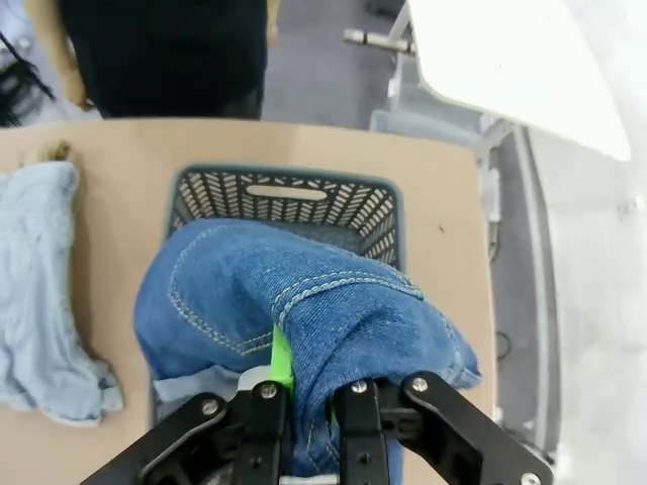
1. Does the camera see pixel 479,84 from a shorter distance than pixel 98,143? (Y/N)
N
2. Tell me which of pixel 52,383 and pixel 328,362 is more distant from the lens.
Pixel 52,383
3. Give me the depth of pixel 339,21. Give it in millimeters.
1748 millimeters
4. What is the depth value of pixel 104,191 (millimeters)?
424 millimeters
